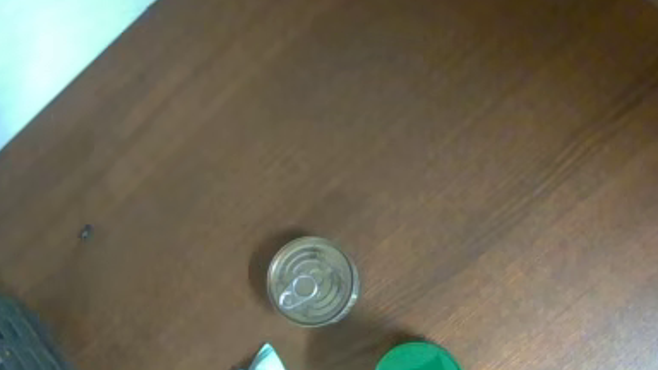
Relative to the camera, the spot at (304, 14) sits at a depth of twenty-two inches.
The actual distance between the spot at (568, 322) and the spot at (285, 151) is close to eleven inches.
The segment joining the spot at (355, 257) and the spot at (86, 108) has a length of thirteen inches.
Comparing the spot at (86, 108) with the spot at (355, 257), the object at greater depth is the spot at (86, 108).
